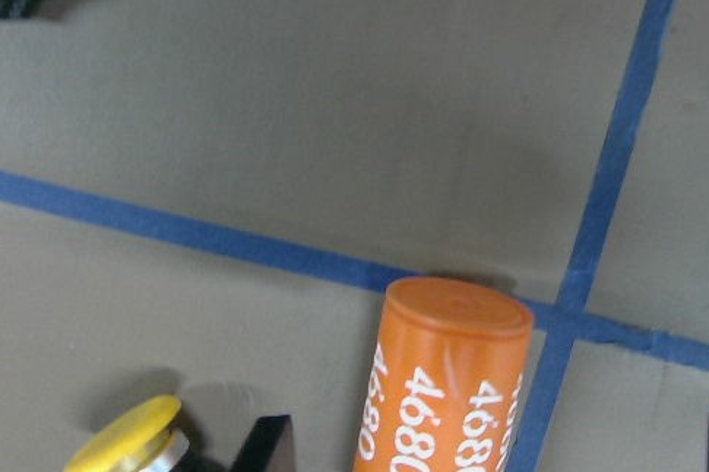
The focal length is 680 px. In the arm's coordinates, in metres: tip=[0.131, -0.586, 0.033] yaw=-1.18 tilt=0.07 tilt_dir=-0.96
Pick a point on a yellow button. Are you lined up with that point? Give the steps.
Yellow button: at (132, 437)
Spot straight below the gripper: (484, 391)
Offset right in the image ≈ -0.101 m
Offset up in the image ≈ -0.017 m
Image right, in the arm's axes = (cos(yaw), sin(yaw)) = (cos(-1.18), sin(-1.18)) = (0.381, -0.925)
Image up, in the arm's axes = (-sin(yaw), cos(yaw)) = (0.925, 0.381)
Move = offset right * image right + offset up * image up = -0.101 * (0.381, -0.925) + (-0.017) * (0.925, 0.381) = (-0.054, 0.087) m
New position = tip + move = (0.131, -0.586) + (-0.054, 0.087) = (0.077, -0.499) m
Distance to move = sqrt((-0.054)^2 + 0.087^2) = 0.102 m
Lined up (within 0.02 m)? 0.102 >= 0.02, so no
